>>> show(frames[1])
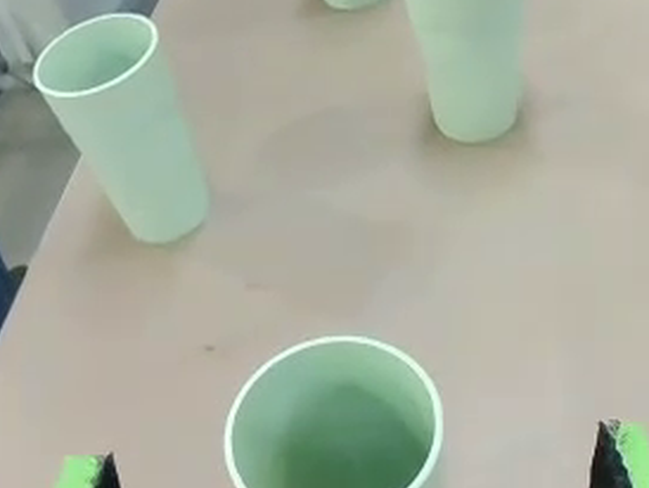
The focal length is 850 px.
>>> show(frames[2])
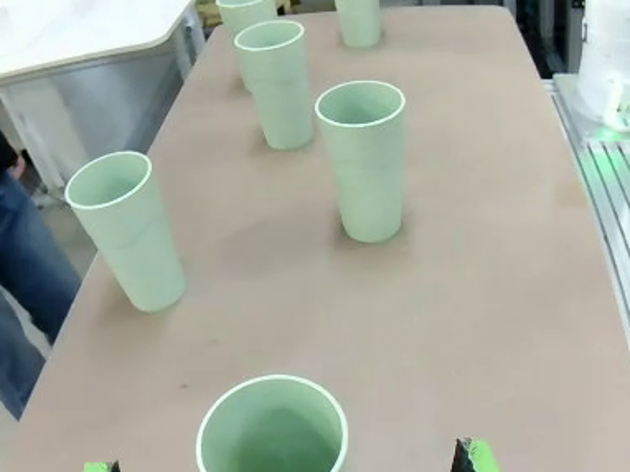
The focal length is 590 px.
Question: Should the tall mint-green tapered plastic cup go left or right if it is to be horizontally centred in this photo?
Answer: Right

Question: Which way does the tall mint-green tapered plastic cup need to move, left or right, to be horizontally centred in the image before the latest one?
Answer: Right

